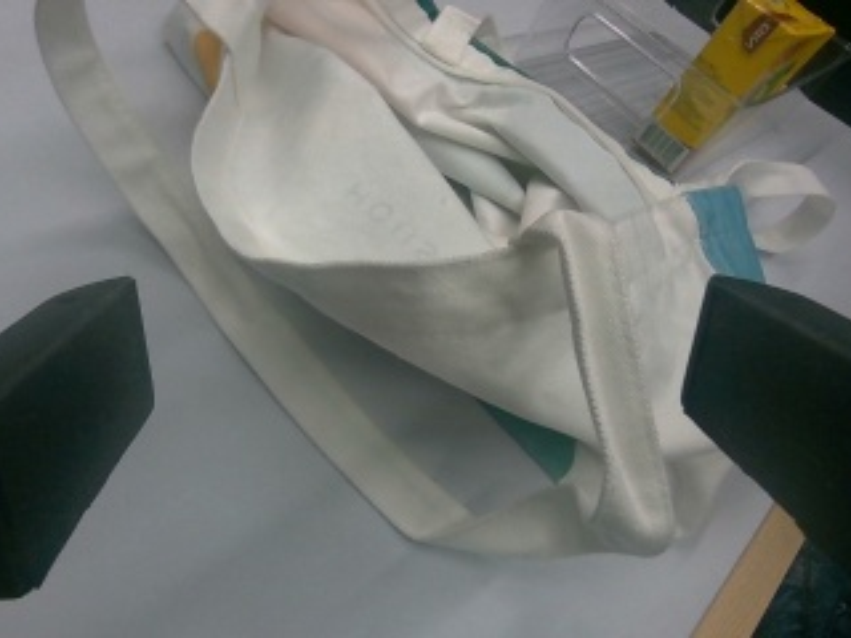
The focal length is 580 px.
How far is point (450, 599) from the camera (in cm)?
20.1
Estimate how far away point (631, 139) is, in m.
0.422
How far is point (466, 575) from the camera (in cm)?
20.8
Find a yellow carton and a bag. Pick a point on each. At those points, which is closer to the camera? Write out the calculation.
Yellow carton: at (769, 35), depth: about 34.0 cm
Bag: at (410, 192), depth: about 21.7 cm
Comparison: 21.7 < 34.0
Closer: bag
